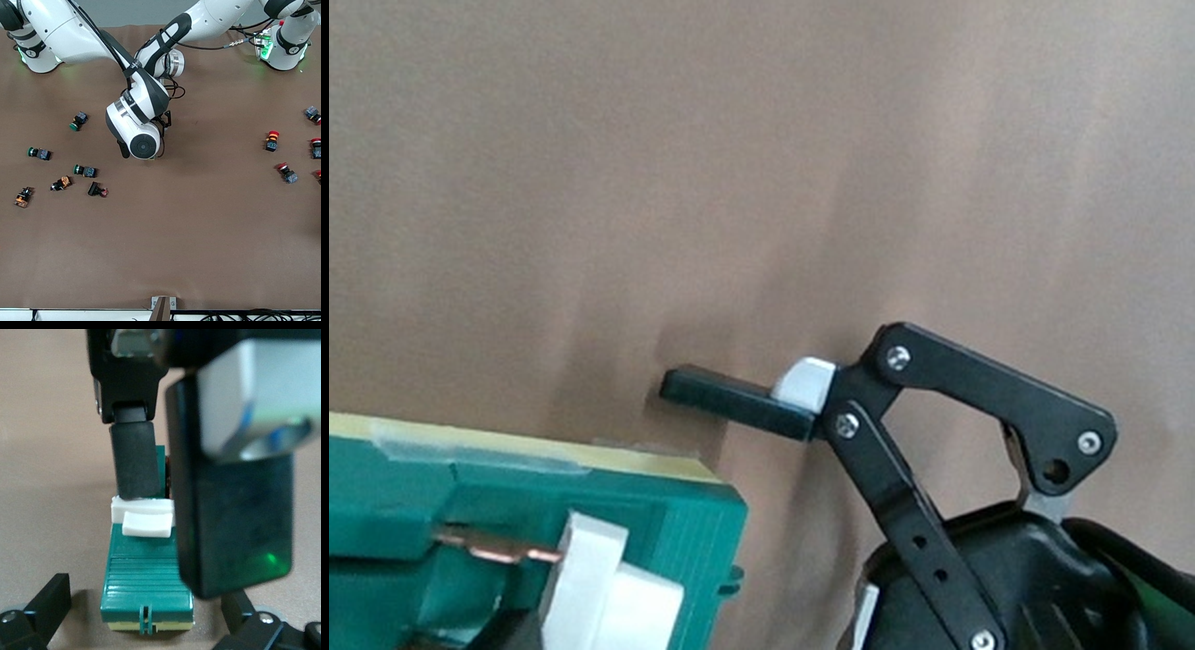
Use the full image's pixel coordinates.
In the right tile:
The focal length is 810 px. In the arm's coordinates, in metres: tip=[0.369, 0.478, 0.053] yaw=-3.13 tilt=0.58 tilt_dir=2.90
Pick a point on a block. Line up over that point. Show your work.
Block: at (416, 553)
Where the gripper would land: (725, 562)
Offset right in the picture: about -0.063 m
Offset up in the picture: about 0.029 m
Picture right, in the arm's axes = (cos(yaw), sin(yaw)) = (cos(-3.13), sin(-3.13)) = (-1.000, -0.012)
Picture up, in the arm's axes = (-sin(yaw), cos(yaw)) = (0.012, -1.000)
Move = offset right * picture right + offset up * picture up = -0.063 * (-1.000, -0.012) + 0.029 * (0.012, -1.000) = (0.063, -0.028) m
New position = tip + move = (0.369, 0.478) + (0.063, -0.028) = (0.432, 0.450) m
Distance to move = sqrt(0.063^2 + (-0.028)^2) = 0.069 m
Lined up before moving (within 0.02 m)? 0.069 >= 0.02, so no
